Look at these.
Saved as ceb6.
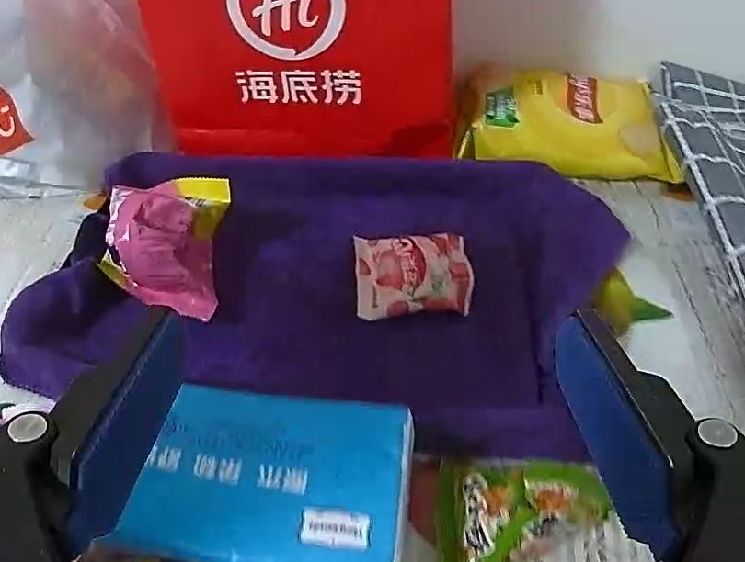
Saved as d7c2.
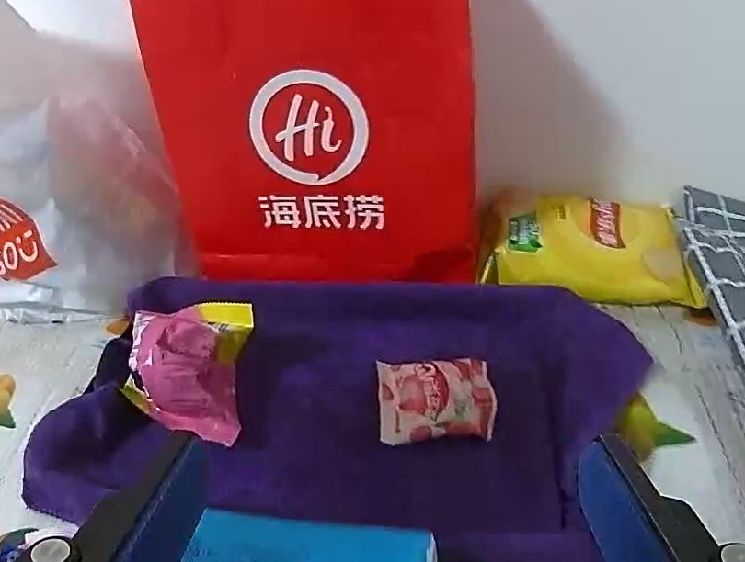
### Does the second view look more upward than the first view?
yes

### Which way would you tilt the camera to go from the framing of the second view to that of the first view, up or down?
down

